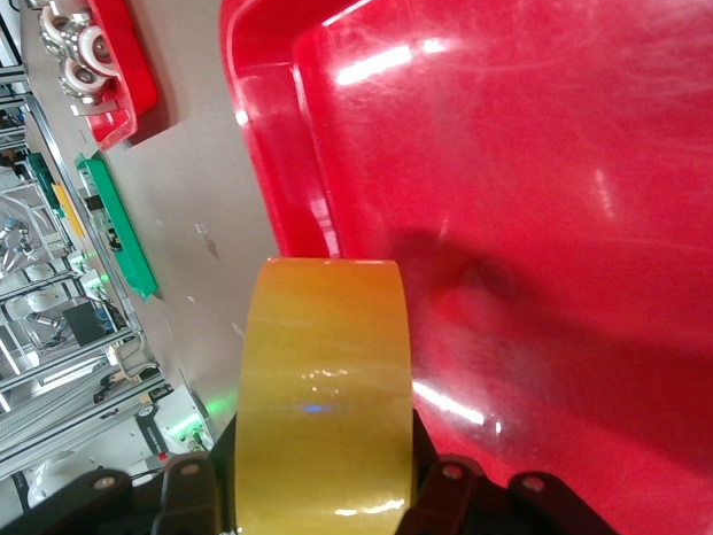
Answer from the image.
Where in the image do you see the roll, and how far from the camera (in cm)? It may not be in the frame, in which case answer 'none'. 325,372, 12.8 cm
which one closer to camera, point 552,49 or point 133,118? point 552,49
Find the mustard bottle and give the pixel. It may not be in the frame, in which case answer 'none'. none
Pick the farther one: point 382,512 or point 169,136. point 169,136
